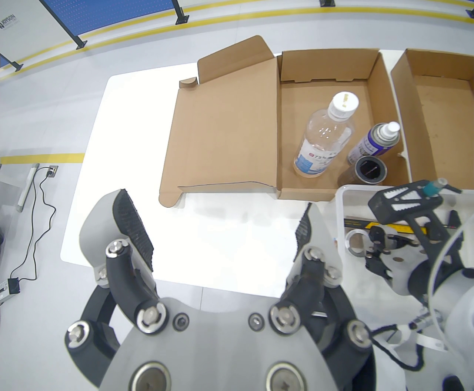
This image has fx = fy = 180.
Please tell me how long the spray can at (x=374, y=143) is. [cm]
About 10.5 cm.

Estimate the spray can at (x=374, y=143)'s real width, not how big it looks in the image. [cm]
About 4.2 cm.

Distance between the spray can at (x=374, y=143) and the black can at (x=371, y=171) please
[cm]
About 4.7 cm.

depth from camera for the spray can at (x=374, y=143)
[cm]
About 27.6 cm.

